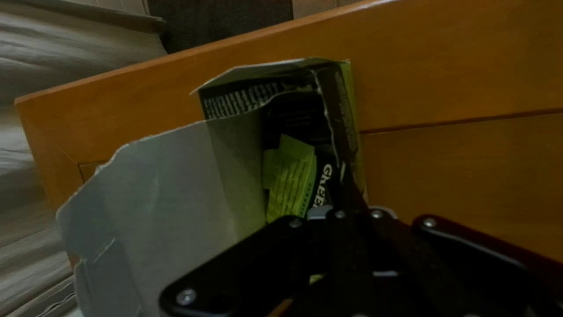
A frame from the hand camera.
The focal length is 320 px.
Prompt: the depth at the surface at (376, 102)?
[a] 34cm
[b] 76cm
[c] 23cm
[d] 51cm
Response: [c]

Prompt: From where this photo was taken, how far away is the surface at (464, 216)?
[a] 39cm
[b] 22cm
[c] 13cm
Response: [b]

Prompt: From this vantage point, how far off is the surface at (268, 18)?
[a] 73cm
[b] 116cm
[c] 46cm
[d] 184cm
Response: [b]

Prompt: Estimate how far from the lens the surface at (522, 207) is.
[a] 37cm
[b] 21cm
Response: [b]

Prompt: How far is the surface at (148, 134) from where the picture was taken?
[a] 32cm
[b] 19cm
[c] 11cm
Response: [a]

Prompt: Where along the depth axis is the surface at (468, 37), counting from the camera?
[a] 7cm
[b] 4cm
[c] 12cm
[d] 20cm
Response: [d]

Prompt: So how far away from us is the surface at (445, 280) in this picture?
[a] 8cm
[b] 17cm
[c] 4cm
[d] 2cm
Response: [a]

